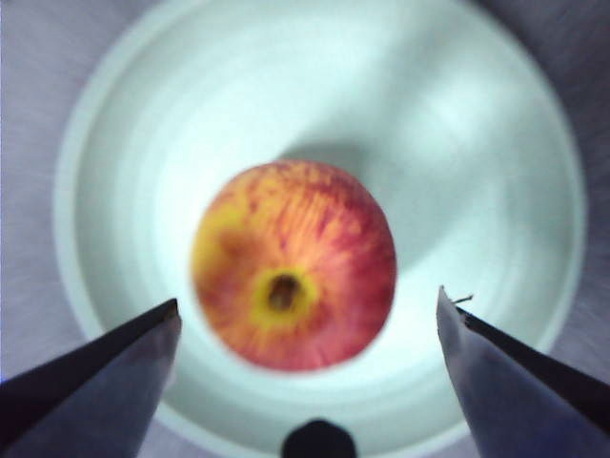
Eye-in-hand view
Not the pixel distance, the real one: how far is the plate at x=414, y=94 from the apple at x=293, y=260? 3.6 inches.
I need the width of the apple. 2.4 inches.
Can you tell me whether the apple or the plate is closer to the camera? The apple.
